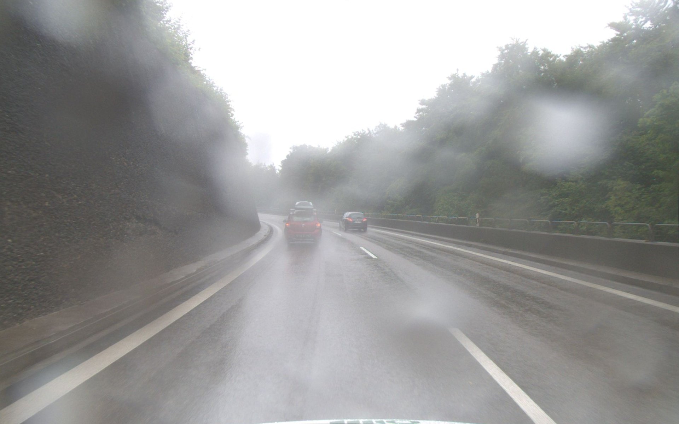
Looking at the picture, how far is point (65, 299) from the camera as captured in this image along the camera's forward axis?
26.5ft

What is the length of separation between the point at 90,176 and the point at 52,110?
1.20 m

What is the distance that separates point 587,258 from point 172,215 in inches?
457

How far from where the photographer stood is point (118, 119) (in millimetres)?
12205

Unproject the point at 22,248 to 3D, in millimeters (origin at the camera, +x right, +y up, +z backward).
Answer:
(-4134, -495, -7325)

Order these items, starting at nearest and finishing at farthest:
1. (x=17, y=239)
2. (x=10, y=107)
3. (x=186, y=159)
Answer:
(x=17, y=239) < (x=10, y=107) < (x=186, y=159)

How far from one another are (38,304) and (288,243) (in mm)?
17485

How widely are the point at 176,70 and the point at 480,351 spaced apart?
16984mm

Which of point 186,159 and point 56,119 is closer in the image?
point 56,119

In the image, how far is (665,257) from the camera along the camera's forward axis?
41.4 feet

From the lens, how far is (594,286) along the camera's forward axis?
12.2m

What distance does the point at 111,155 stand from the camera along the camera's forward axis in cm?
1120

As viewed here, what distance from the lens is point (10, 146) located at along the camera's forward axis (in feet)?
25.0

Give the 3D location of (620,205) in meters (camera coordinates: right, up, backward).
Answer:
(13.23, 0.13, -27.42)

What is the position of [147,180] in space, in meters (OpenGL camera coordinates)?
(-4.54, 0.62, -13.12)

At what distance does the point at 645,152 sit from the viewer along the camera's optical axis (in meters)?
29.6

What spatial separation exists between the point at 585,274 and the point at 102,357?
38.9 ft

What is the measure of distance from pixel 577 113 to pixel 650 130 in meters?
17.9

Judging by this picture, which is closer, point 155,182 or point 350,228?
point 155,182

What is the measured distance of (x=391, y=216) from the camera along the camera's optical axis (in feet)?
215

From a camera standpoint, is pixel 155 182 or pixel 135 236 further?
pixel 155 182

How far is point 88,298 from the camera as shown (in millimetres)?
8621

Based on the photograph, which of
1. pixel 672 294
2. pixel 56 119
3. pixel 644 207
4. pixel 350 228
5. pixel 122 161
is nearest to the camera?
pixel 56 119
